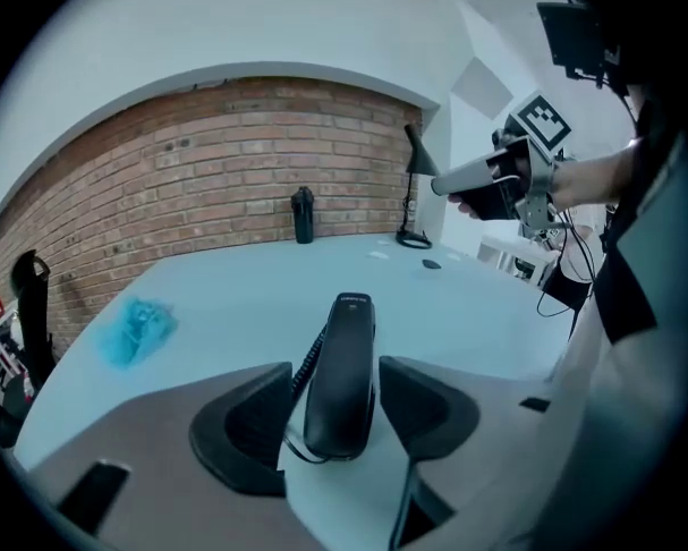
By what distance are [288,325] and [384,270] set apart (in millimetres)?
291

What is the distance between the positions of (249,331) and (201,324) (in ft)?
0.319

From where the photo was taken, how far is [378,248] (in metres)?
0.616

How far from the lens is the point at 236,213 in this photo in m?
0.577

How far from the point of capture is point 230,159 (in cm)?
48.6

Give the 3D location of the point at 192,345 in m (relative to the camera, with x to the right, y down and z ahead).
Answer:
(-0.224, 0.104, 0.190)

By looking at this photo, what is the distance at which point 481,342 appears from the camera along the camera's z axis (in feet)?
0.734

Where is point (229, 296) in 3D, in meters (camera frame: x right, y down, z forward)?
(-0.237, 0.044, 0.311)

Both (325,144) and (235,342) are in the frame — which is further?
(325,144)

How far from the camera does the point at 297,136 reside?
0.541 metres

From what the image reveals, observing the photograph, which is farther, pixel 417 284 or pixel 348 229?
pixel 348 229

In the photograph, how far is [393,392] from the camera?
0.249 ft

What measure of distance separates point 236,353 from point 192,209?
64.5cm

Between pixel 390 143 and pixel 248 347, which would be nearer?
pixel 248 347

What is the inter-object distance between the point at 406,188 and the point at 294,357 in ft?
2.982

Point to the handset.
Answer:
(345, 373)

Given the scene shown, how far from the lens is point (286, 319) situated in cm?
26.6

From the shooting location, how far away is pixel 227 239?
1.971ft
